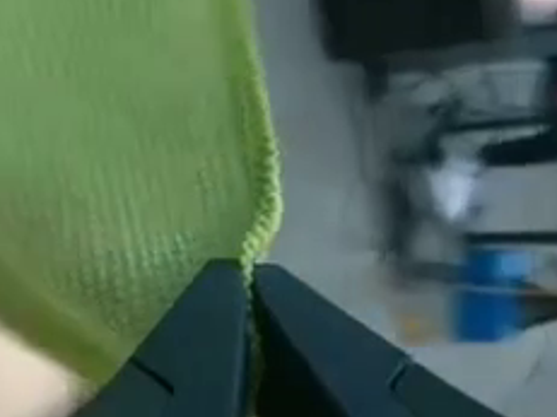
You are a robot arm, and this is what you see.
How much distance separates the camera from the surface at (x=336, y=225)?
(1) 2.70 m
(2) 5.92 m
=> (1)
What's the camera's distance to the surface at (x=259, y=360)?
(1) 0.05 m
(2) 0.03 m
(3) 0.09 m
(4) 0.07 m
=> (3)
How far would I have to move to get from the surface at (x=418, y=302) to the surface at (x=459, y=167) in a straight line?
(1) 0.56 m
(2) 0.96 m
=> (1)
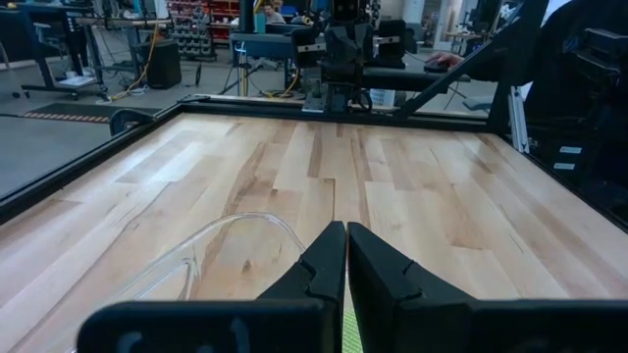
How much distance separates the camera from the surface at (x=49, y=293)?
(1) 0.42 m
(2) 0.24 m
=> (2)
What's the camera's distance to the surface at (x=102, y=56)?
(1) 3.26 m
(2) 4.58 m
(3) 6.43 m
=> (1)
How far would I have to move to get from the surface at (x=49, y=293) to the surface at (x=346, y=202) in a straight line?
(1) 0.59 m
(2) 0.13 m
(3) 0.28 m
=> (3)
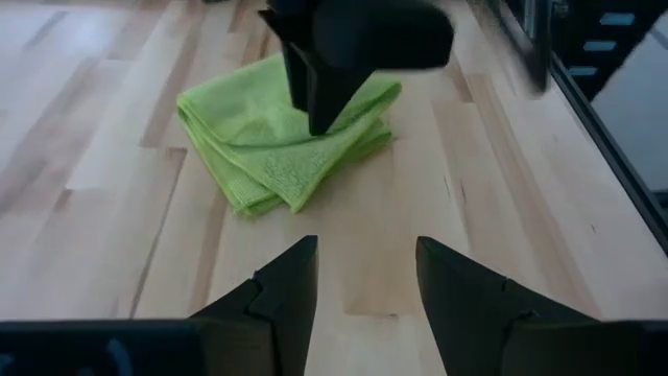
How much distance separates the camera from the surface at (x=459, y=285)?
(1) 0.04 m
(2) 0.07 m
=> (2)
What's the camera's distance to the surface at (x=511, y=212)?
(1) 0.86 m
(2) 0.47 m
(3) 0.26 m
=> (3)
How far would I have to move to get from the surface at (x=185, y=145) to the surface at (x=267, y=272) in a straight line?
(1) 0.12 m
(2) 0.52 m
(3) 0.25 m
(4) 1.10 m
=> (3)
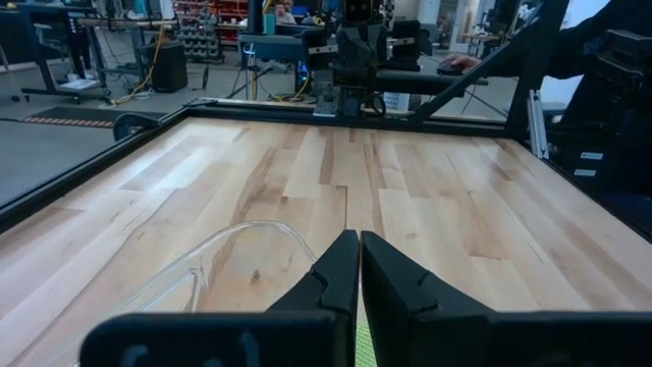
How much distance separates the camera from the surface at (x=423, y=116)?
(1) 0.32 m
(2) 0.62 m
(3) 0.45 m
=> (2)
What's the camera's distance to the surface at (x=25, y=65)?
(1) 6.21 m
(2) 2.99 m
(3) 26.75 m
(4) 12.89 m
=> (2)
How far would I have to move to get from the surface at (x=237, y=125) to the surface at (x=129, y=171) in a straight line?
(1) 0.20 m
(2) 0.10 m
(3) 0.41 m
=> (1)
